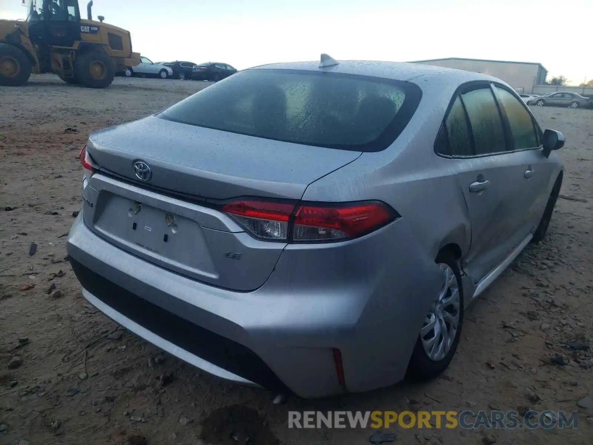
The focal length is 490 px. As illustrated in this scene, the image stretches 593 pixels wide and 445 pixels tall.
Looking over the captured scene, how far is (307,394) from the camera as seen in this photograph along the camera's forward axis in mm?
1902

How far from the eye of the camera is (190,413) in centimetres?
222

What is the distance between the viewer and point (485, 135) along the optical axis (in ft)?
9.48

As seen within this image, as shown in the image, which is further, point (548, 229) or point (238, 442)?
point (548, 229)

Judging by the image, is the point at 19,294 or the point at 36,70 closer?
the point at 19,294

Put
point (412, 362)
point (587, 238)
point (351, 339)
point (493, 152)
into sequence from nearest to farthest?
point (351, 339) < point (412, 362) < point (493, 152) < point (587, 238)

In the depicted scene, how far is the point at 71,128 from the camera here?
908 centimetres

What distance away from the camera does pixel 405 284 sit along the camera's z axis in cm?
196

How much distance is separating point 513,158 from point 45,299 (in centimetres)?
315

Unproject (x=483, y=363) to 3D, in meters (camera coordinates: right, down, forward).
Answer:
(1.03, 0.78, 2.68)

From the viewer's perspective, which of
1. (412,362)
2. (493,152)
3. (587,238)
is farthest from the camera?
(587,238)

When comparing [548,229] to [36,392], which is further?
[548,229]

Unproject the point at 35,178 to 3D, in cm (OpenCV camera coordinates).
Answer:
(-309, -51, 573)

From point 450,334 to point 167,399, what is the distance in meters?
1.46

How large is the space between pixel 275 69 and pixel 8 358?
2194 mm

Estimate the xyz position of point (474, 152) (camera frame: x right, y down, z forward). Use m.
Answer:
(0.99, -0.39, 2.69)

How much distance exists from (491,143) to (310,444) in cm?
201

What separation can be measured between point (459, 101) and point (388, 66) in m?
0.47

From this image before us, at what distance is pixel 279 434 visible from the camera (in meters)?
2.11

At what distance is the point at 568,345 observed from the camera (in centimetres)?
289

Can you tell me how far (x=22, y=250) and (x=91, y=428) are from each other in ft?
7.08

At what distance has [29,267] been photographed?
3.48 m

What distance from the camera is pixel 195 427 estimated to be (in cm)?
213
